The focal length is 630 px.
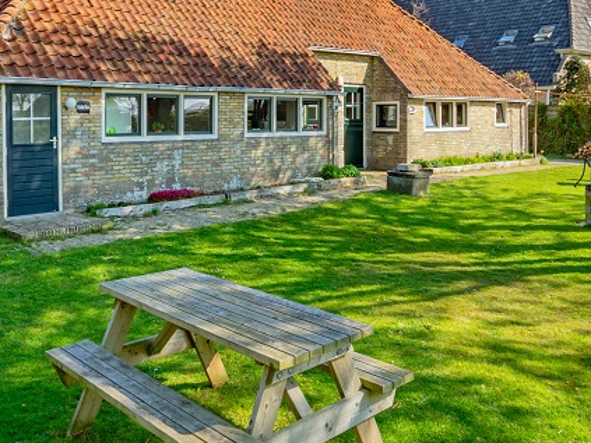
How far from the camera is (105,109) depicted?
1266 centimetres

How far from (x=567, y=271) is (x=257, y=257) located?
14.1ft

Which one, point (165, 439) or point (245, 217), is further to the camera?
point (245, 217)

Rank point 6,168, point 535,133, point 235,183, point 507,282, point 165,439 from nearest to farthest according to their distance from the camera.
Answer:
point 165,439, point 507,282, point 6,168, point 235,183, point 535,133

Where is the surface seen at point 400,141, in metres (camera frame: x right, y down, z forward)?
(3.35, -2.59, 20.13)

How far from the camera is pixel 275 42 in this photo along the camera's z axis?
56.3ft

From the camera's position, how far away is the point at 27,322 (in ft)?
21.3

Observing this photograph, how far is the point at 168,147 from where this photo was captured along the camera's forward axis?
45.2ft

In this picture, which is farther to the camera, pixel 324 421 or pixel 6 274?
pixel 6 274

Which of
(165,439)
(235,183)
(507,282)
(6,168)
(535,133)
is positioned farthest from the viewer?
(535,133)

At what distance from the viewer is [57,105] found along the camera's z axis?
11.8m

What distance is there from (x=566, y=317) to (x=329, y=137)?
38.6 ft

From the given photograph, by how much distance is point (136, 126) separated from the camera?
1326cm

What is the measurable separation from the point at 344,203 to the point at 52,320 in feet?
27.7

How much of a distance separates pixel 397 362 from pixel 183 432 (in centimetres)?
265

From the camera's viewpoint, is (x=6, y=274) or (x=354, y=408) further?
(x=6, y=274)

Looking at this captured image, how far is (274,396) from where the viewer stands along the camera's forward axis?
335 cm

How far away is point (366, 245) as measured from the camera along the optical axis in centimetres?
1022

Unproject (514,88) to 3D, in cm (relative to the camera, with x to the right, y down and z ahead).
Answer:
(857, -524, 2452)

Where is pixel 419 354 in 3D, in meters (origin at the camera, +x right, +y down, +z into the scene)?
(1.10, 1.16, 5.70)

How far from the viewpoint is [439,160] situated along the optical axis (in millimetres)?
21201

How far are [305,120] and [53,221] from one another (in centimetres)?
795

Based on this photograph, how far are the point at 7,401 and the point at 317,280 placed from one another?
414 centimetres
